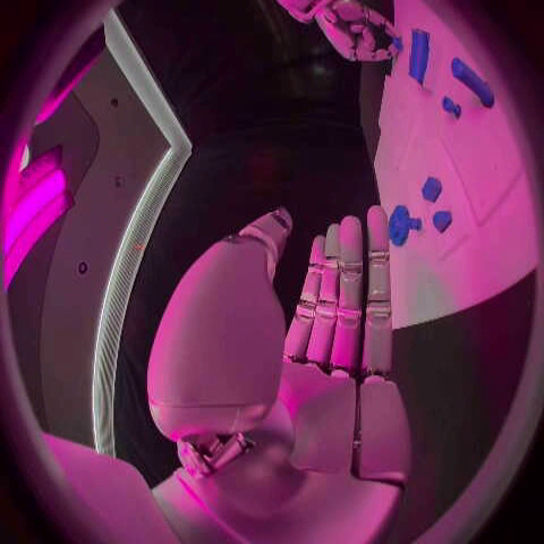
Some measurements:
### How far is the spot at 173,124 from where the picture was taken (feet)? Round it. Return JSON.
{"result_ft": 5}

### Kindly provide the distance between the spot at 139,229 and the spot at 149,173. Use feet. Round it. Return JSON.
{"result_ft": 2}

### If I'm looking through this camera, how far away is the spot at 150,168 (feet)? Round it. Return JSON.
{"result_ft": 4}

